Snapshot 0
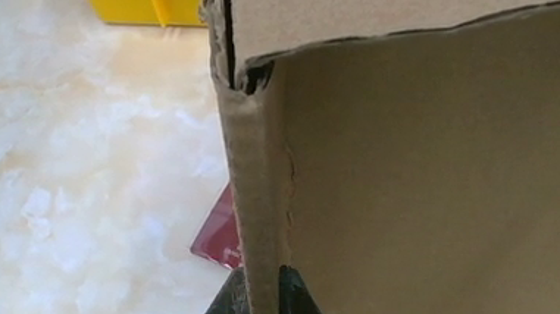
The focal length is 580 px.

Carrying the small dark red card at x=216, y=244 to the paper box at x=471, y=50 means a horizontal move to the right in the frame.
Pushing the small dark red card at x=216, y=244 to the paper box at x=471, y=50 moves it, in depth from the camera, closer
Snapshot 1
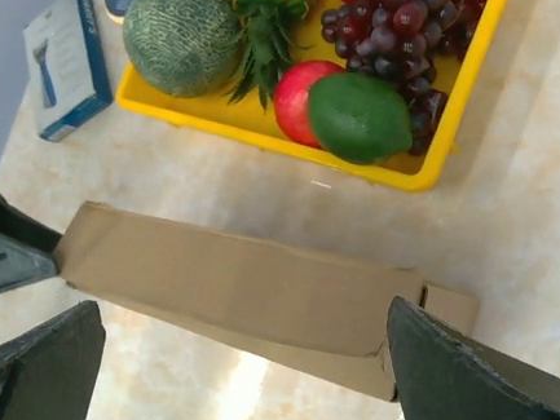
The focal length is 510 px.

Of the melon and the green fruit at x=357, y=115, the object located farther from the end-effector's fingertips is the melon.
